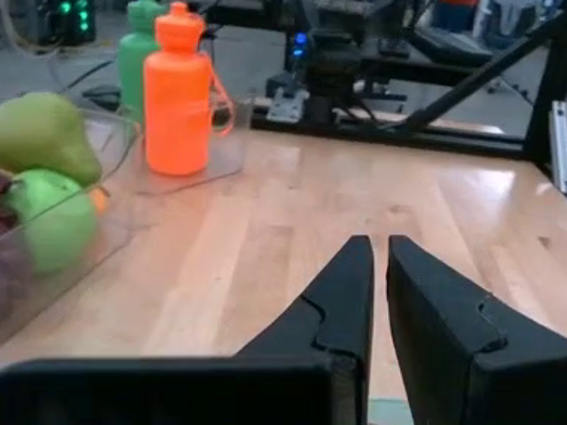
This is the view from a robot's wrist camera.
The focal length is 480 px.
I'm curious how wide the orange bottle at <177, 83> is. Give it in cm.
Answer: 7.1 cm
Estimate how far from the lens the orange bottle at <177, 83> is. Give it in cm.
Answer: 53.4 cm
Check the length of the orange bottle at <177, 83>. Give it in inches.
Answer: 7.8 in
